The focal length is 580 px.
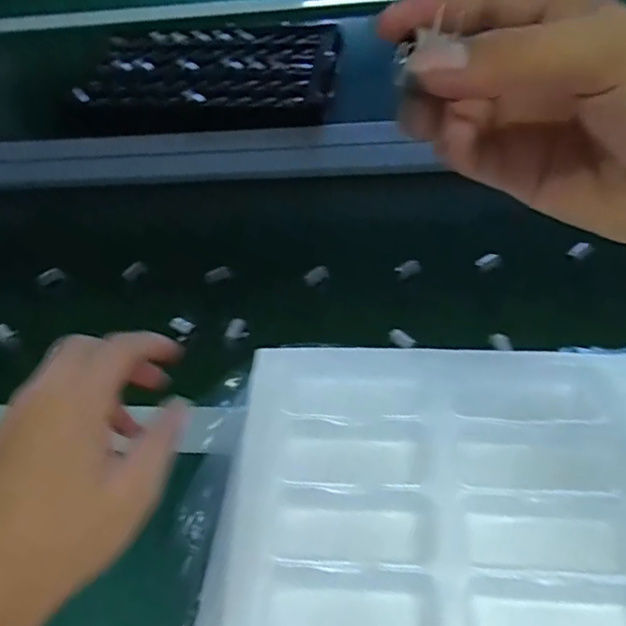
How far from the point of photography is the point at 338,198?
63.0 centimetres

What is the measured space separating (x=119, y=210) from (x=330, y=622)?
480 mm

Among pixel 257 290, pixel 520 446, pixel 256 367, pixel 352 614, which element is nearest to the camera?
pixel 352 614

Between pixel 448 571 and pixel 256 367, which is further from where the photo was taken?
pixel 256 367

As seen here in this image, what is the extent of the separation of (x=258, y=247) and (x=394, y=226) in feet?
0.47

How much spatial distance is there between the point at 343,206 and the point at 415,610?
1.376 feet

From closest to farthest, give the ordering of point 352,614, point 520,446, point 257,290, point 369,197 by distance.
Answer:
point 352,614 → point 520,446 → point 257,290 → point 369,197

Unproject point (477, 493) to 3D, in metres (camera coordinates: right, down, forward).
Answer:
(0.094, 0.103, 0.330)

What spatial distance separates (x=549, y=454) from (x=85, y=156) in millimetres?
579

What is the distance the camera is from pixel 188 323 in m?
0.54

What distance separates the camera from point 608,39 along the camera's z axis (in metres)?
0.17

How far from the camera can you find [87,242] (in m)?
0.62

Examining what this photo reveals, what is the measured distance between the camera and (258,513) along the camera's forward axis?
333 millimetres

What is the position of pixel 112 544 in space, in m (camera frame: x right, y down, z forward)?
(-0.090, 0.105, 0.260)

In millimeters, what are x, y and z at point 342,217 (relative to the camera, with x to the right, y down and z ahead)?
(31, -101, 615)

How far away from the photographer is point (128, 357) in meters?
0.29

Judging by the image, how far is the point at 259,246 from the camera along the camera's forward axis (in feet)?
1.94

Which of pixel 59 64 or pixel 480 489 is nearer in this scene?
pixel 480 489

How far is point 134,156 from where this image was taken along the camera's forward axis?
2.166 ft

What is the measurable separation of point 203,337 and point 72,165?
0.960 ft

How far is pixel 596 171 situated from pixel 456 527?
206 millimetres

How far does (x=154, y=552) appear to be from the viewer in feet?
1.26

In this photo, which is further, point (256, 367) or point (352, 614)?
point (256, 367)
